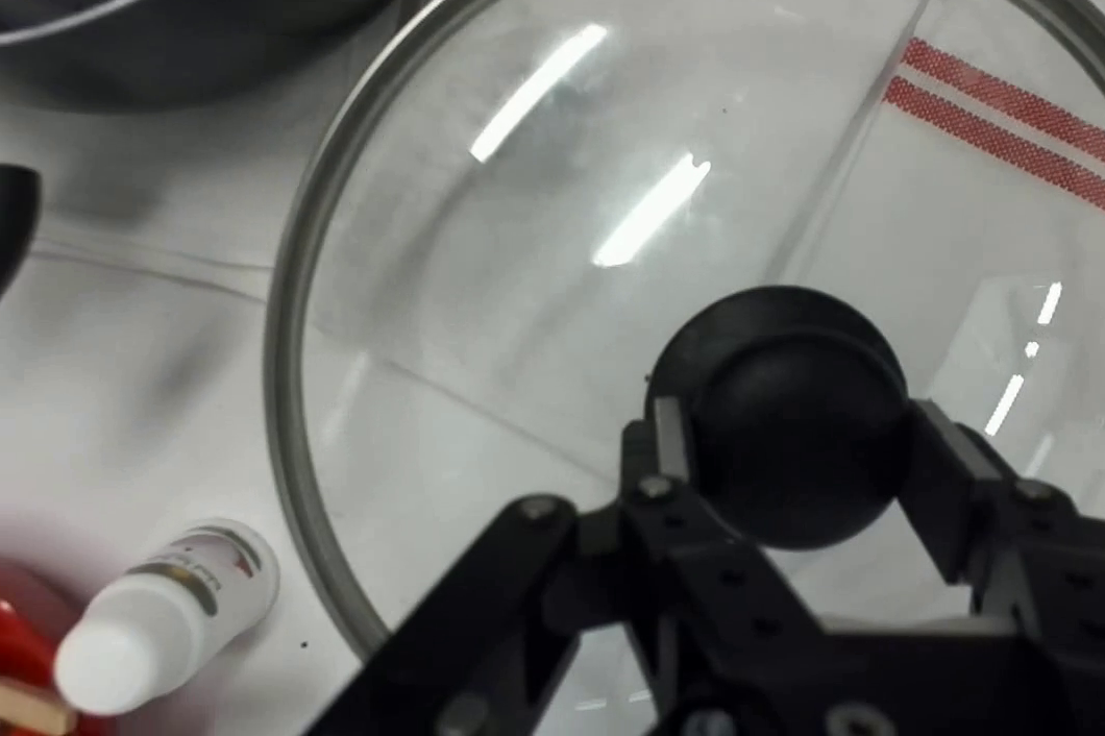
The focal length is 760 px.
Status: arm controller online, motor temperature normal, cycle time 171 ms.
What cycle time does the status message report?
The reported cycle time is 171 ms.
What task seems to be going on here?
The robot seems to be picking up or putting down a glass lid by its knob.
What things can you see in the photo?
A clear glass lid with a black knob, a small white bottle, part of a dark pan or pot, a white cloth with red stripes, and a red object at the edge.
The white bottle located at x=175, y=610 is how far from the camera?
about 23.9 centimetres
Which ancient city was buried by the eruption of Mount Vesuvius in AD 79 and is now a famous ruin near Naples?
Pompeii was buried by that eruption.
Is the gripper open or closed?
Closed around a round black knob.
